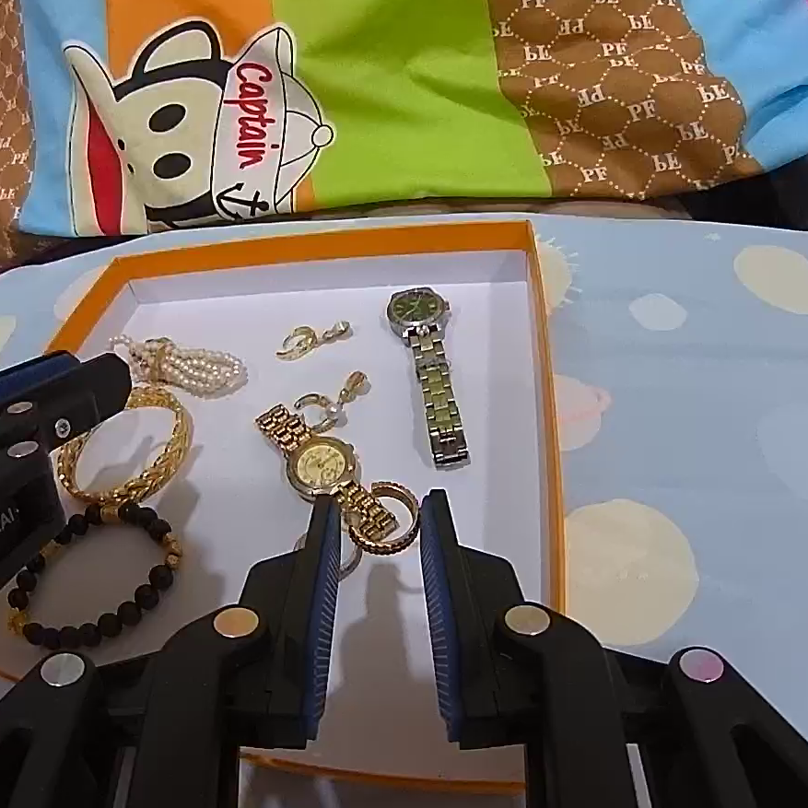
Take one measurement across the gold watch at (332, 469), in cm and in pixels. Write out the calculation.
Physical size ≈ 2.2 cm
Endpoints: (298, 491), (356, 455)
Apparent size = sqrt((356 - 298)^2 + (491 - 455)^2) = 68 px
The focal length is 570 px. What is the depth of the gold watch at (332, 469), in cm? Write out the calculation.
Depth = focal length * physical size / apparent size = 570 * 2.2 / 68 = 18.4 cm
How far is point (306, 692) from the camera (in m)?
0.070
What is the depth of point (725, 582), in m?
0.134
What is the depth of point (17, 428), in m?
0.108
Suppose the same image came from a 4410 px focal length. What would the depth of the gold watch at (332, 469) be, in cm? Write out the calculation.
Depth = focal length * physical size / apparent size = 4410 * 2.2 / 68 = 142.7 cm
